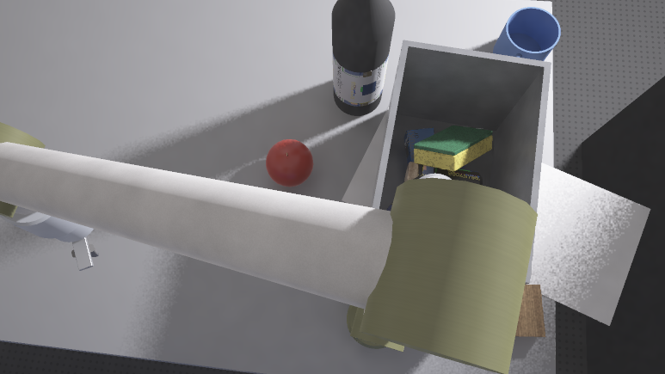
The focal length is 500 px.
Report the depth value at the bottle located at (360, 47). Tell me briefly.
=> Approximately 70.1 centimeters.
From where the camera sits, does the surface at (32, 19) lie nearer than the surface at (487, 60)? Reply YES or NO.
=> NO.
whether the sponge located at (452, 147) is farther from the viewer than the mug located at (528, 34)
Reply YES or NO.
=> NO.
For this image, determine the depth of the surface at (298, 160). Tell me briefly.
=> 81.7 centimeters, roughly.
